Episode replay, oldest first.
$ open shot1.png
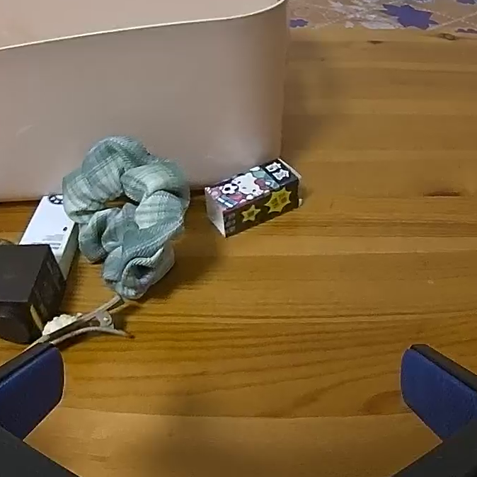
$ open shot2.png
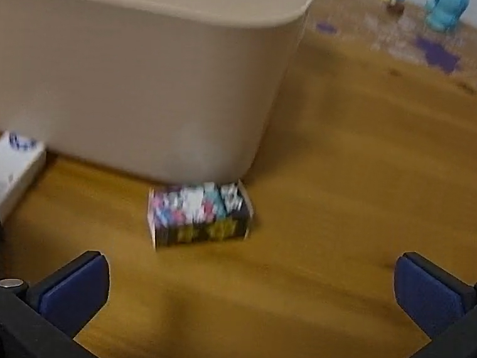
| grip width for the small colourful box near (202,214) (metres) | 0.03 |
